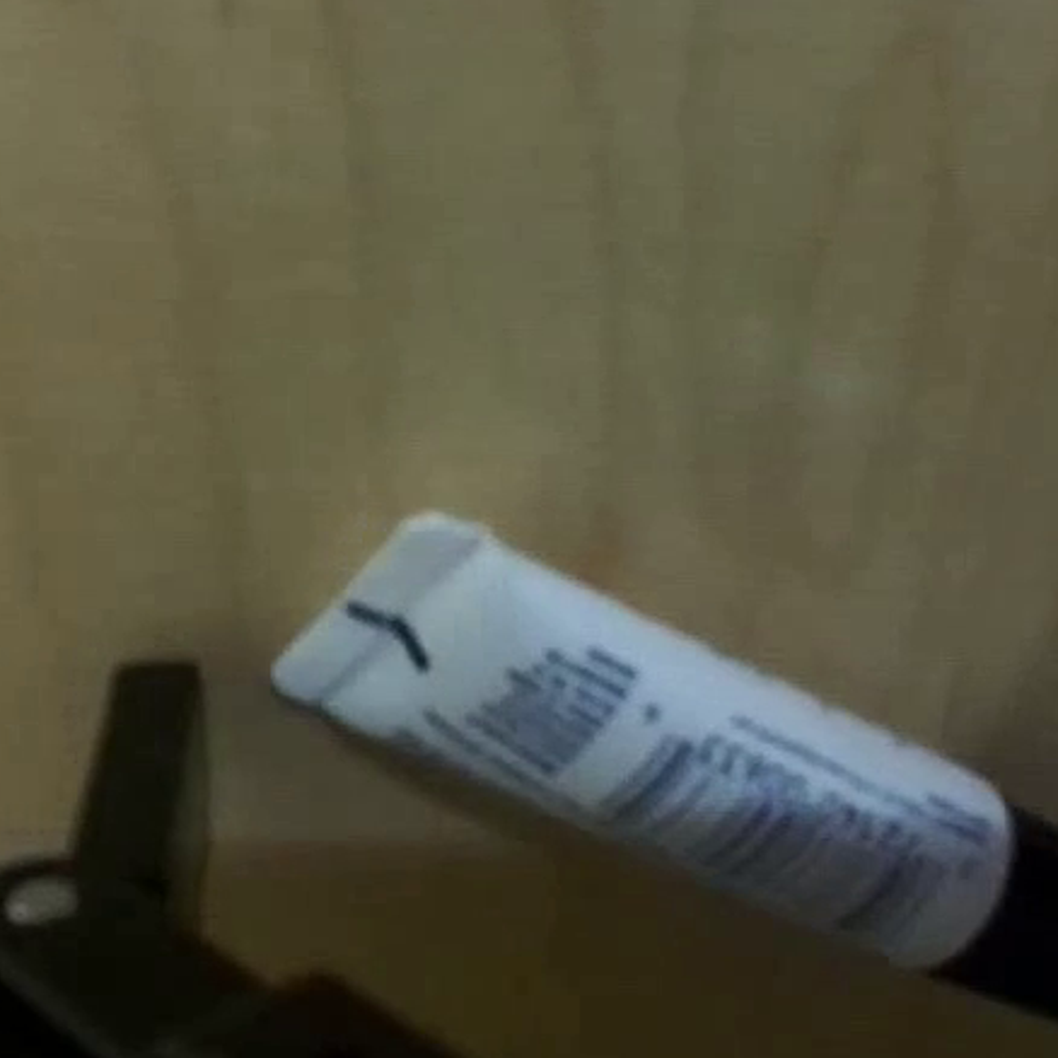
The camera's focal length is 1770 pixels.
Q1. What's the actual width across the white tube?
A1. Close to 0.7 in.

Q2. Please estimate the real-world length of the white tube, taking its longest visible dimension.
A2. Around 2.4 in long.

